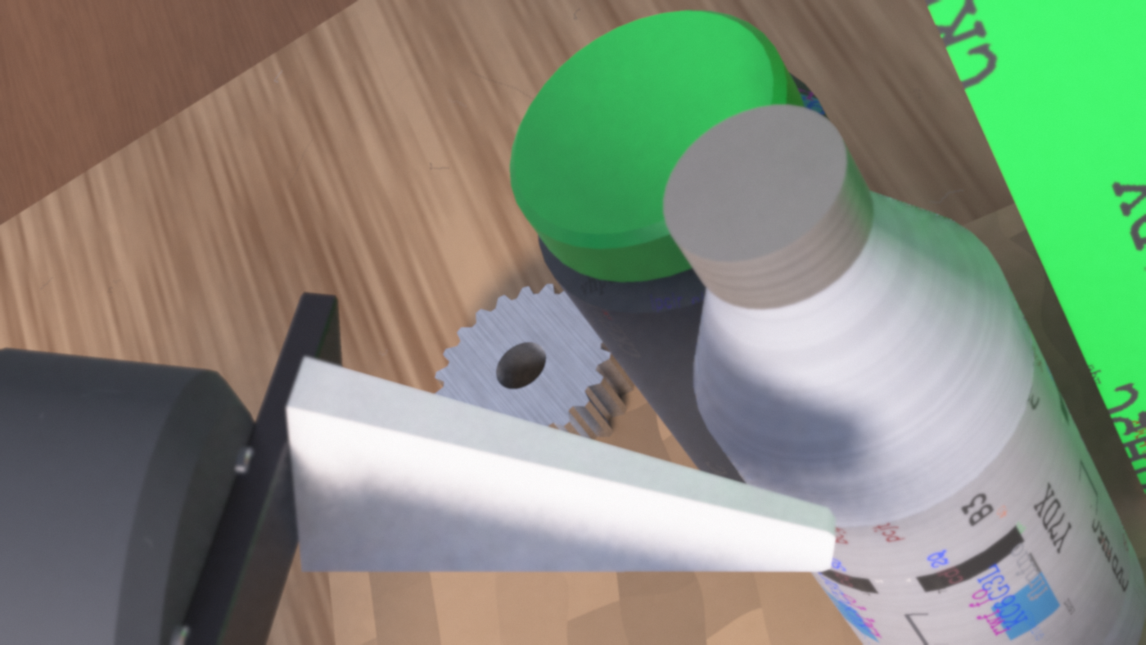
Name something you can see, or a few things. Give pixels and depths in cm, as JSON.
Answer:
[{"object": "bottle", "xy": [893, 398], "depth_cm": 32.7}]

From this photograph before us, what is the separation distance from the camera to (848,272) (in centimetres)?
32.0

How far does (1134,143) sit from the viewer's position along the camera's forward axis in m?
0.340

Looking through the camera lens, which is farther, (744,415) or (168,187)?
(168,187)

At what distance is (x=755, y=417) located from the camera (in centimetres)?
33.6

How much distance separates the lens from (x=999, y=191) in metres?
0.485

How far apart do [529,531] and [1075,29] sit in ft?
0.372

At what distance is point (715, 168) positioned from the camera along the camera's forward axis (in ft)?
1.059

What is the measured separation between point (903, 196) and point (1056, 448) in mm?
148

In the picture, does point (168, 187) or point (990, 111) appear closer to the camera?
point (990, 111)

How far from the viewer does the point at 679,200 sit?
1.057 feet

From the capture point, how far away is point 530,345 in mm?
503

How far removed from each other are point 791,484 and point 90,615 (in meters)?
0.125

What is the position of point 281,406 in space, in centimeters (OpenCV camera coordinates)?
(-4.3, 1.2, 30.6)

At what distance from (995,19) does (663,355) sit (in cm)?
11.9

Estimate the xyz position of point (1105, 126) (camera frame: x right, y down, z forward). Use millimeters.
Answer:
(86, -32, 336)

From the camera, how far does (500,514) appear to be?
0.305 m

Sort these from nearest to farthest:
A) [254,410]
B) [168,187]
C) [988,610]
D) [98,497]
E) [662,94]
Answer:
[98,497], [988,610], [662,94], [254,410], [168,187]
